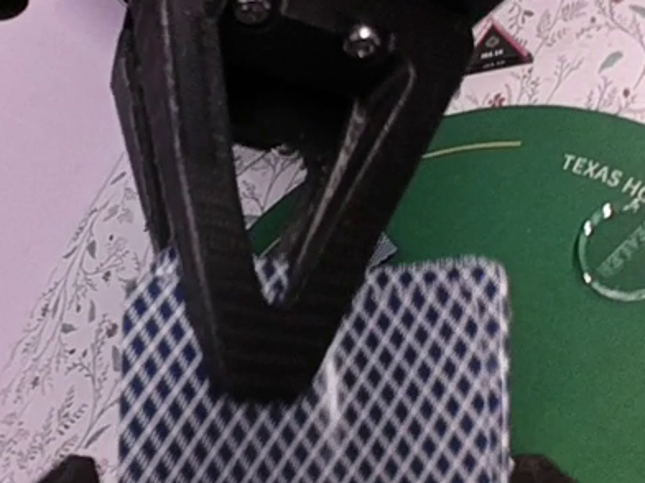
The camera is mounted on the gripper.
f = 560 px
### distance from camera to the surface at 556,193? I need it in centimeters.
About 33.5 cm

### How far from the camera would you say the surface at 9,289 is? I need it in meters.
About 0.580 m

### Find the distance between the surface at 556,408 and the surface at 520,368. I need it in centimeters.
About 3.2 cm

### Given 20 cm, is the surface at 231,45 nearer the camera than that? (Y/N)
Y

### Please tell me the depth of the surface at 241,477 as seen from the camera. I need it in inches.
About 3.4 in

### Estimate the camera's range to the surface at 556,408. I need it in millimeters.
About 272 mm

